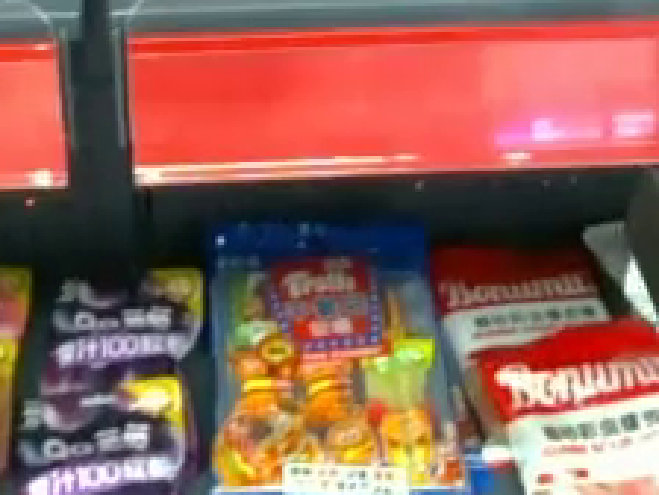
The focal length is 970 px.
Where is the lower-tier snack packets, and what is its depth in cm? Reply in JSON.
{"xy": [328, 375], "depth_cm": 63.2}
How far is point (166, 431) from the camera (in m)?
0.62
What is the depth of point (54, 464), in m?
0.61
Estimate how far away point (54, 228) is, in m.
0.72
